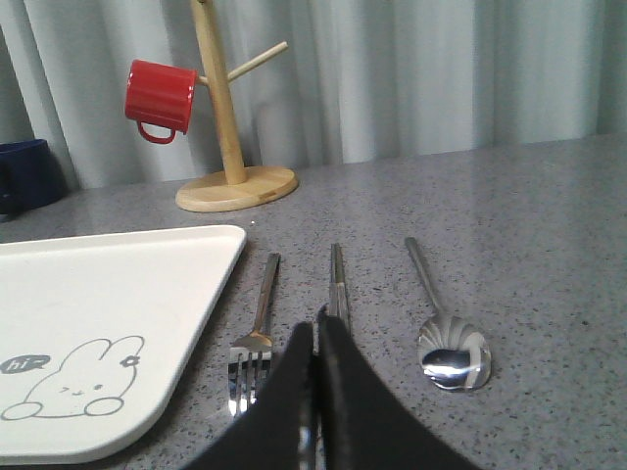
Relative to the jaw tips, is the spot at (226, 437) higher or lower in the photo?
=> lower
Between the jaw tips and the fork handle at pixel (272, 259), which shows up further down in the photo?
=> the jaw tips
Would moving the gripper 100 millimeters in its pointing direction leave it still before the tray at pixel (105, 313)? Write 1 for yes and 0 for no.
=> 1
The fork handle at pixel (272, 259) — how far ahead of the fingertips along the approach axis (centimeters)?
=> roughly 26.5 centimeters
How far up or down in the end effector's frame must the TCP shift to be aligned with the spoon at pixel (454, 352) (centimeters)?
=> down: 8.0 centimeters
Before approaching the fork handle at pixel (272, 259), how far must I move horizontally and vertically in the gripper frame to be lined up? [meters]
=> left: 0.036 meters / down: 0.097 meters
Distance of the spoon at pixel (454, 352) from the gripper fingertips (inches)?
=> roughly 6.2 inches
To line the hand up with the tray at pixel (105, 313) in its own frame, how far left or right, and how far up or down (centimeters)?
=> left: 15.3 centimeters / down: 11.3 centimeters
